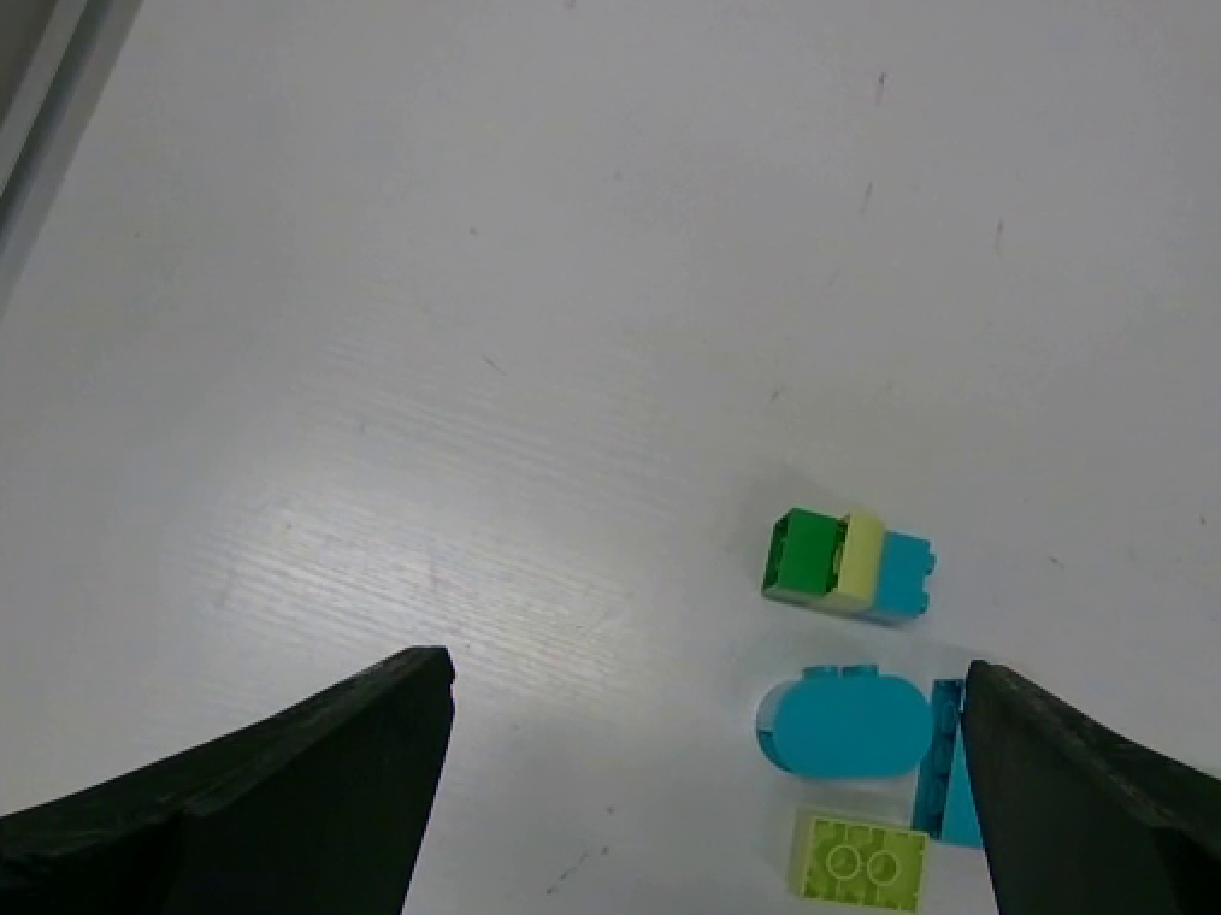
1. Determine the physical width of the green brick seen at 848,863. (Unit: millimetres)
31 millimetres
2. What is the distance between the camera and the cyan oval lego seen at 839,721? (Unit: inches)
13.9 inches
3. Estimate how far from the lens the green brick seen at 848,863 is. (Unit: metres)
0.362 metres
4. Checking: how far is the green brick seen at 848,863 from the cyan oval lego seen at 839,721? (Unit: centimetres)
5.6 centimetres
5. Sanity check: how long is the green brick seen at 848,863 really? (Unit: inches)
2.0 inches
